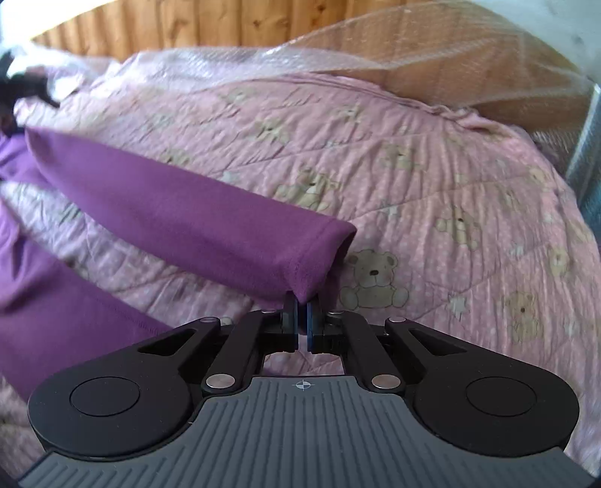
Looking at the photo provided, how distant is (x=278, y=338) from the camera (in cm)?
9.5

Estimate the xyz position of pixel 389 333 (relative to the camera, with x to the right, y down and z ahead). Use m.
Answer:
(0.028, 0.029, 0.088)

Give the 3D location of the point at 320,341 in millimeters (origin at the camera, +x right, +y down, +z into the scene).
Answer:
(5, 34, 97)

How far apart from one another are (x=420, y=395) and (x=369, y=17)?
44.5 centimetres

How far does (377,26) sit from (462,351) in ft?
1.41

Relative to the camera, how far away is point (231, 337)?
0.08 metres

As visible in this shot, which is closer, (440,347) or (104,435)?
(104,435)

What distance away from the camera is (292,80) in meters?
0.41

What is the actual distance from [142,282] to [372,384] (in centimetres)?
23.7

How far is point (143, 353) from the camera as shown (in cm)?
6.4

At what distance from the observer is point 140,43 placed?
36.1 centimetres

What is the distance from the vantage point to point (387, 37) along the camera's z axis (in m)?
0.31

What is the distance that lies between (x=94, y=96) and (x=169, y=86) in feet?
0.72

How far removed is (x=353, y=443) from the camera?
1.64 inches

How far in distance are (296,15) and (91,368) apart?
1.525 feet

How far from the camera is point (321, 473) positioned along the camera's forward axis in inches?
1.38

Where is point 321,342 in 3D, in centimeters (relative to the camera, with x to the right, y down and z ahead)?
(0.5, 3.4, 9.7)

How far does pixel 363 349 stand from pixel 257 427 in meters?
0.04

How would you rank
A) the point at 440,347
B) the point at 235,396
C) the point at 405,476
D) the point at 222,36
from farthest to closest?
the point at 222,36
the point at 440,347
the point at 235,396
the point at 405,476

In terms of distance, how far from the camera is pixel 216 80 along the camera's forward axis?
41.4 centimetres

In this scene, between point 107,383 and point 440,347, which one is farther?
point 440,347

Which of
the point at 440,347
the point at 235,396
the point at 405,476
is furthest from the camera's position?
the point at 440,347

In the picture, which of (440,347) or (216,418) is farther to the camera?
(440,347)
